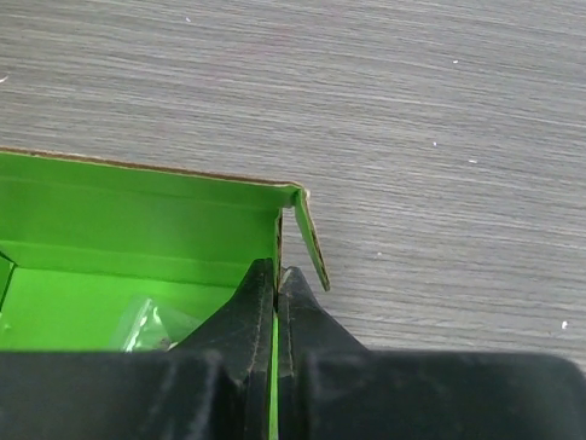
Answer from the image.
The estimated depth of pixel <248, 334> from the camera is 0.090 meters.
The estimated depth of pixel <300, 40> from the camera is 0.267 meters.
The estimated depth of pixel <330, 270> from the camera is 0.221 meters.
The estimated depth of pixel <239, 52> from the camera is 0.260 meters.
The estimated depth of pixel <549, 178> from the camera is 0.250 meters.
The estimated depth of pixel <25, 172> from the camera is 0.114 meters.
